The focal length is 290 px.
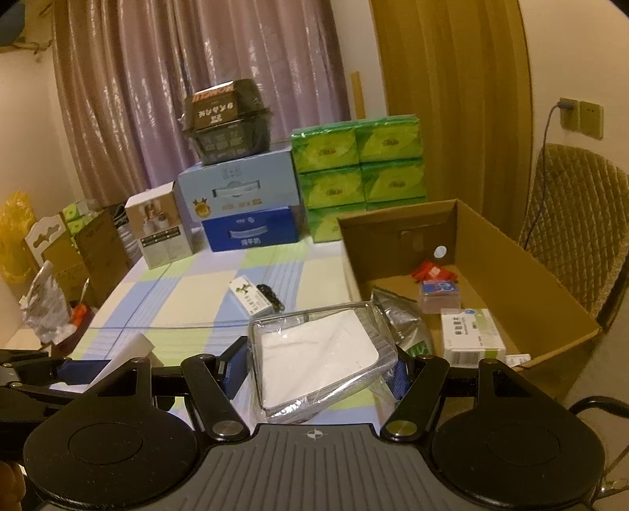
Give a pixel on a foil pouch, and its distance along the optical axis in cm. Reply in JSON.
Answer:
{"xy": [398, 314], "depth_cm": 36.3}

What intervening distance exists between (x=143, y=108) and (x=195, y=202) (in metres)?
1.25

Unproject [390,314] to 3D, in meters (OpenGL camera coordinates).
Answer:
(0.099, -0.075, -0.371)

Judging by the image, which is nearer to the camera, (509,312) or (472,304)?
(509,312)

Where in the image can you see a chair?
(573, 219)

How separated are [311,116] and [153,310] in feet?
4.21

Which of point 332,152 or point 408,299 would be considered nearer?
point 408,299

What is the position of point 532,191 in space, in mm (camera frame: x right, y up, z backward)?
(656, 203, -706)

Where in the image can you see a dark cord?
(270,295)

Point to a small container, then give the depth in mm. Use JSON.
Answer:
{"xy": [440, 293], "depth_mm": 373}

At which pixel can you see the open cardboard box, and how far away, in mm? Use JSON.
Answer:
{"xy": [513, 251], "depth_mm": 313}

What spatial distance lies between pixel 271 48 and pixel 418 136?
1215 mm

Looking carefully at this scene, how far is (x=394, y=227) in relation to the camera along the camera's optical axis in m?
0.47

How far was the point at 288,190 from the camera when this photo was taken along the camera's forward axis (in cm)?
63.3

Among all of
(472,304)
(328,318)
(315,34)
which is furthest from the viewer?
(315,34)

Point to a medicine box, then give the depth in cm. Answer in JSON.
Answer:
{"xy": [472, 332], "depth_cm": 30.6}

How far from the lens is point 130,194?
1614 mm

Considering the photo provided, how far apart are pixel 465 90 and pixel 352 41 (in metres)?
0.52

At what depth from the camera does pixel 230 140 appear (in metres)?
0.59

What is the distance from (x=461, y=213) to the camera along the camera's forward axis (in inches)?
17.49

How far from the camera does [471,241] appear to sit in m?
0.43

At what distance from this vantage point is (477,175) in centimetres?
79.6

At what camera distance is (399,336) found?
1.089 feet
